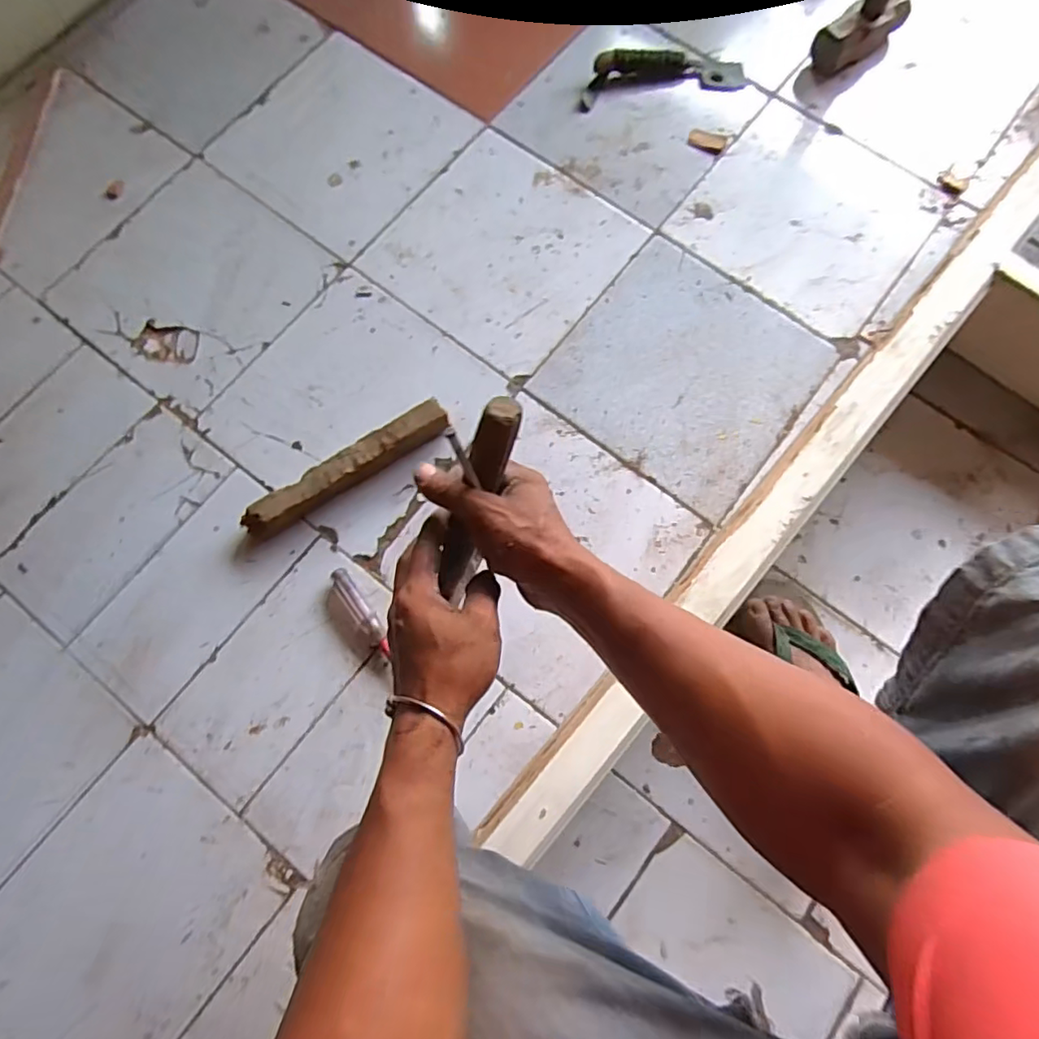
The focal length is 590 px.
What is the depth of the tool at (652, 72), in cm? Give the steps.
Edges: (582, 91), (743, 68)
Real span across the view ≈ 25.3 cm
Span in pixels = √((743 - 582)² + (91 - 68)²) = 163 px
Depth = focal length × real span / span in pixels = 590 × 25.3 / 163 = 91.6 cm
